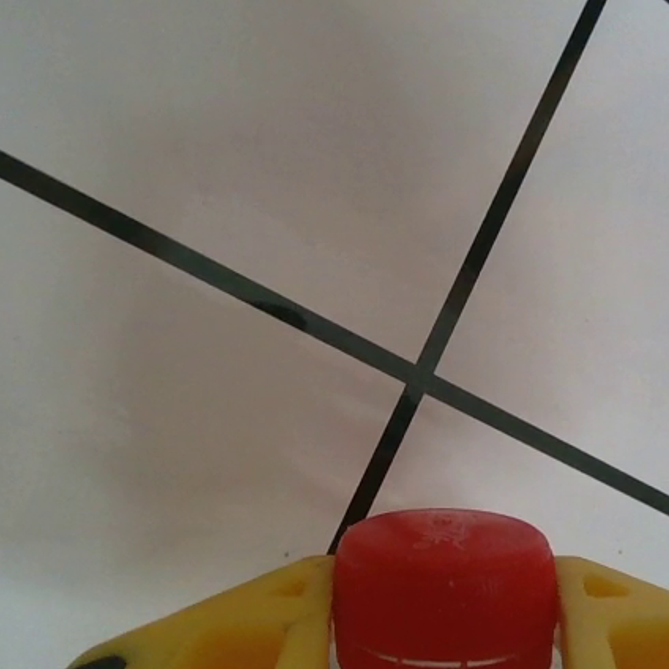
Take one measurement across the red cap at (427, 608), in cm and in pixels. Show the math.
Actual size ≈ 2.7 cm
Opposite edges: (333, 608), (557, 608)
Size in the image = 557 - 333 = 224 px
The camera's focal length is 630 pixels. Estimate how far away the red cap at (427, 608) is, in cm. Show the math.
Distance = focal length · actual size / size in the image = 630 · 2.7 / 224 = 7.6 cm
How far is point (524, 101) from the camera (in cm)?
12.4
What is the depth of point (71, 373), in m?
0.100
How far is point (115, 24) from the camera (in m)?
0.102
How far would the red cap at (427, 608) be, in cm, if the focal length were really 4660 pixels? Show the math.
Distance = focal length · actual size / size in the image = 4660 · 2.7 / 224 = 56.2 cm
